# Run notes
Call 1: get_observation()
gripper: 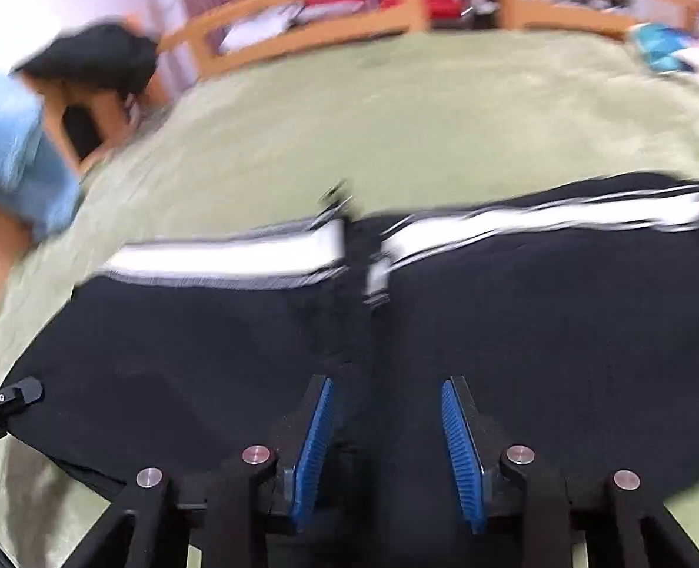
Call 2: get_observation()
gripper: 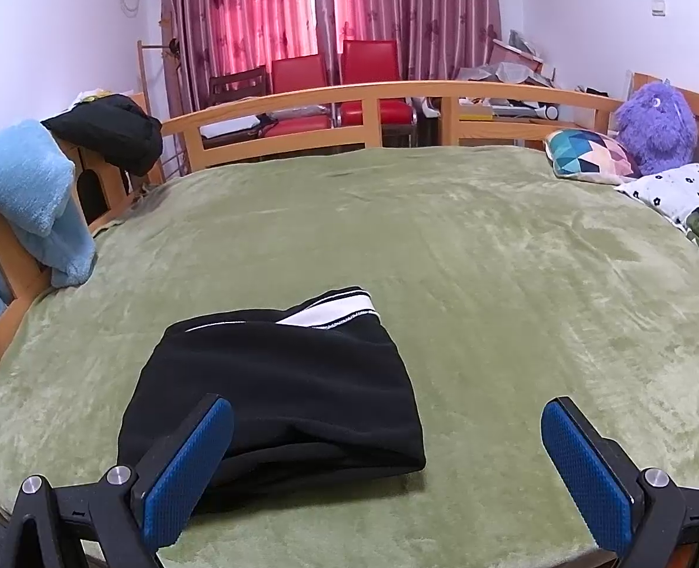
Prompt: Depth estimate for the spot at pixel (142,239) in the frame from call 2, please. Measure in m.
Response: 0.862

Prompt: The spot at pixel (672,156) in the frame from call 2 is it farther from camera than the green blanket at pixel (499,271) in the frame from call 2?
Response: Yes.

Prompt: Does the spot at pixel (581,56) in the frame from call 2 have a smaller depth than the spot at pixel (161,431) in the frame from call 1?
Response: No.

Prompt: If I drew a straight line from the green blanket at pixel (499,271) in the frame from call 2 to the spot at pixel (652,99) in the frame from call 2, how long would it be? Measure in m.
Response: 1.035

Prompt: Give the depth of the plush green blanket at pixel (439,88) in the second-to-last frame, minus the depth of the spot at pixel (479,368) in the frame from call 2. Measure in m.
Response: 0.118

